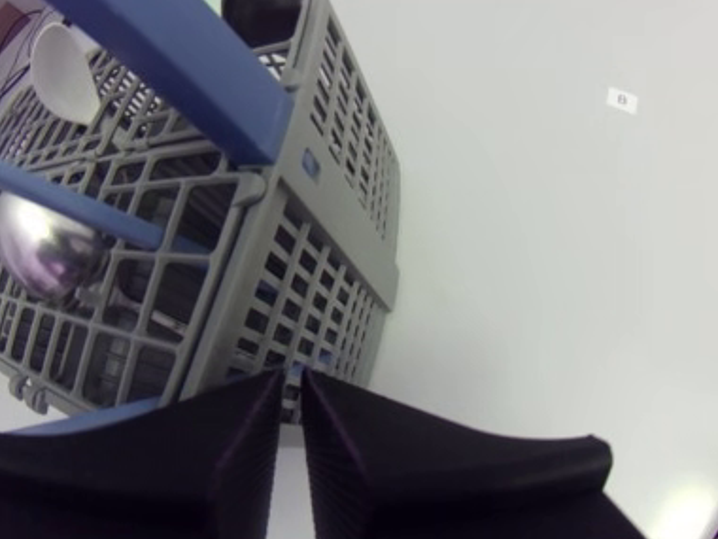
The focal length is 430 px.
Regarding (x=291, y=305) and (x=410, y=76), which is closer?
(x=291, y=305)

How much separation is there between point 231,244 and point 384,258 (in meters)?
0.087

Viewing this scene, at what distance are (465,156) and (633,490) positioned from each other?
0.175 m

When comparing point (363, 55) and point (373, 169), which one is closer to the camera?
point (373, 169)

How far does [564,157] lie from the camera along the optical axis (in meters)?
0.192

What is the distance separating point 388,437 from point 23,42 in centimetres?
125.2

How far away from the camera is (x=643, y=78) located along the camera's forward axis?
0.191 meters

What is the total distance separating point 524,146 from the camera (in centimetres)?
20.2

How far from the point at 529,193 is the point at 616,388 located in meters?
0.097

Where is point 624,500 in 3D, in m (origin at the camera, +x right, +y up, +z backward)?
(0.111, -0.091, -0.130)

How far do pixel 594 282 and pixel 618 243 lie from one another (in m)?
0.023

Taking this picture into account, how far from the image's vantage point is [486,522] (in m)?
0.041

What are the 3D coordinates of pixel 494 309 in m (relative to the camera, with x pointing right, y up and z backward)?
(0.059, -0.017, -0.179)

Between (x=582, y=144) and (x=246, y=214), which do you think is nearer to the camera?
(x=246, y=214)

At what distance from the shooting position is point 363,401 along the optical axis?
7.6 centimetres

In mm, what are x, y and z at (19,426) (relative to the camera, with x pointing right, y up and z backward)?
(-262, -128, -244)

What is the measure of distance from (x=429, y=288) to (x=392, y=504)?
0.156 metres

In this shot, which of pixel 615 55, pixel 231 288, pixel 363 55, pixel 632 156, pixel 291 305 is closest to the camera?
pixel 231 288

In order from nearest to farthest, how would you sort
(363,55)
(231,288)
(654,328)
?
(231,288)
(654,328)
(363,55)

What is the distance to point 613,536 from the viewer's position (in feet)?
0.116

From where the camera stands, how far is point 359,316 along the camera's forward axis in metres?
0.158

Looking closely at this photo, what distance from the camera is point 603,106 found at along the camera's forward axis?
194 millimetres

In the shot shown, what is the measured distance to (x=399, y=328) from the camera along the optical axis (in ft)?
0.620
